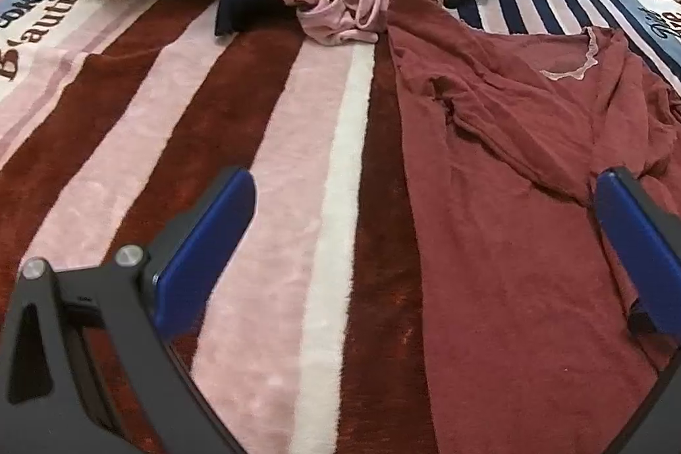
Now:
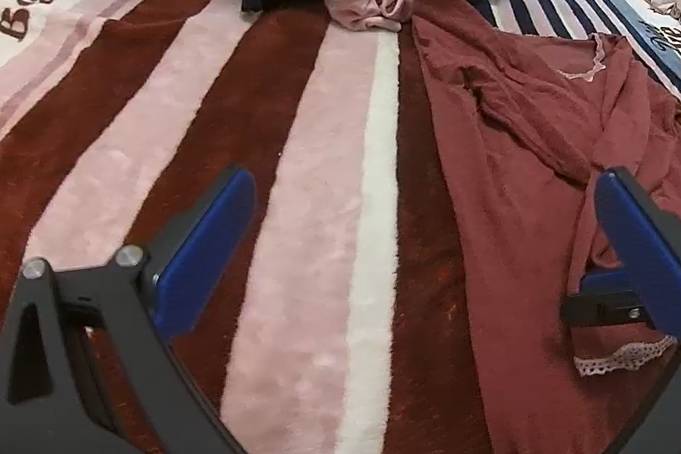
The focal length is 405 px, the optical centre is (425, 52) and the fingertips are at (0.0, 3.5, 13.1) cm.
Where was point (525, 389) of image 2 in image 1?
[480, 416]
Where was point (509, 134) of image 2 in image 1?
[482, 146]
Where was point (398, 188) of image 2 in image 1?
[358, 210]
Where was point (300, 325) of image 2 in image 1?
[255, 347]
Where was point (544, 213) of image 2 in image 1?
[514, 229]
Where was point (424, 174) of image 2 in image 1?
[388, 193]
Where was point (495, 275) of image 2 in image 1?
[454, 299]
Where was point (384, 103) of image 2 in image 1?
[353, 119]
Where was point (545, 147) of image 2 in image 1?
[521, 157]
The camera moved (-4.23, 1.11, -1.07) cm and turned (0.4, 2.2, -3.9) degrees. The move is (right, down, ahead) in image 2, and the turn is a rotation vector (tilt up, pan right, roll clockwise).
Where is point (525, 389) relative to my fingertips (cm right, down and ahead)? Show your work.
Match in image 1: (480, 416)
Lens distortion: too large to triangulate
Estimated depth ≈ 15.1 cm
Right of the camera ≈ 5.2 cm
Down from the camera ≈ 17.5 cm
From the fingertips = (right, down, depth) − fingertips = (5.2, 17.5, 15.1) − (0.0, 3.5, 13.1) = (5.2, 14.0, 2.0) cm
Would the fingertips close on that exact spot? no
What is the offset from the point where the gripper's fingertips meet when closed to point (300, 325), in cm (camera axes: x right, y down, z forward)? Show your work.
Match in image 1: (255, 347)
Lens distortion: too large to triangulate
Estimated depth ≈ 16.0 cm
Right of the camera ≈ -6.2 cm
Down from the camera ≈ 13.5 cm
From the fingertips = (right, down, depth) − fingertips = (-6.2, 13.5, 16.0) − (0.0, 3.5, 13.1) = (-6.2, 10.0, 2.9) cm
Would the fingertips close on that exact spot? no
